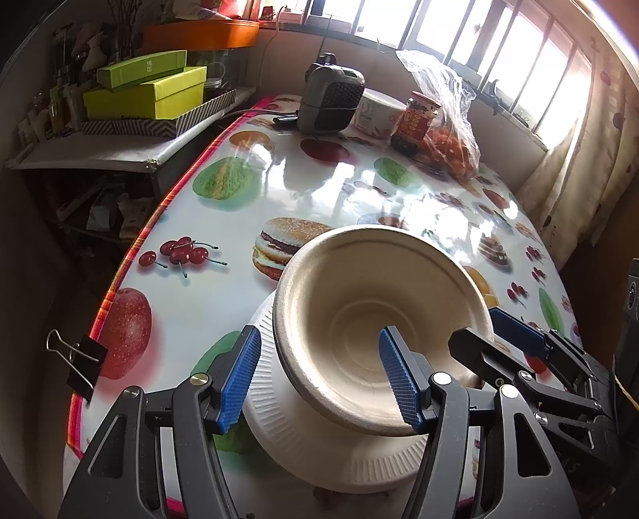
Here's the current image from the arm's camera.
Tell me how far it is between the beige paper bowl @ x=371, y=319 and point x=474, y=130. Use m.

About 0.762 meters

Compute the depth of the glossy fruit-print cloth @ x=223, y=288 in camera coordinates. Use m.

About 0.189 meters

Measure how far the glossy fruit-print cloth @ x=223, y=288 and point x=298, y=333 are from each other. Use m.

About 0.102 meters

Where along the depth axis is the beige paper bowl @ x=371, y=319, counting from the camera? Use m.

About 0.166 meters

